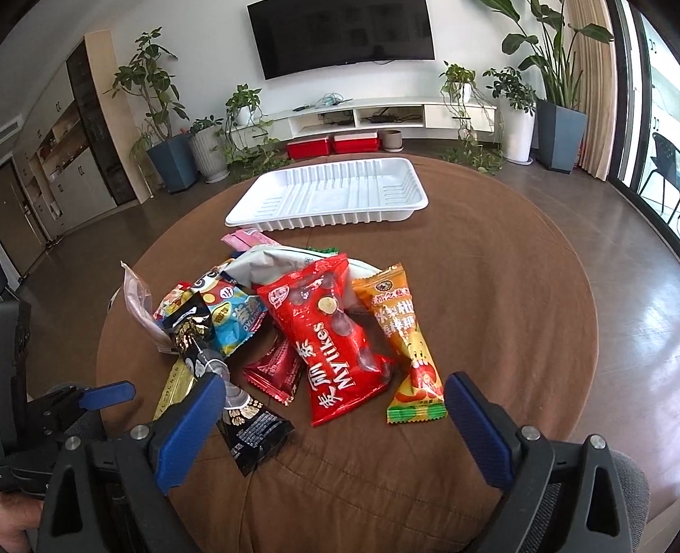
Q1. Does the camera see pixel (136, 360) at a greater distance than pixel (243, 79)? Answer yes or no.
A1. no

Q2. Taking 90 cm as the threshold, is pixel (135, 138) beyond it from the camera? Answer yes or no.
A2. yes

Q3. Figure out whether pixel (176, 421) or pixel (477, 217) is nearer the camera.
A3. pixel (176, 421)

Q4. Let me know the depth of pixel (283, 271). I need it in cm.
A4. 23.9

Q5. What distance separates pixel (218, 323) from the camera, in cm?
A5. 21.1

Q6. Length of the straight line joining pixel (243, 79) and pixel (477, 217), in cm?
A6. 248.3

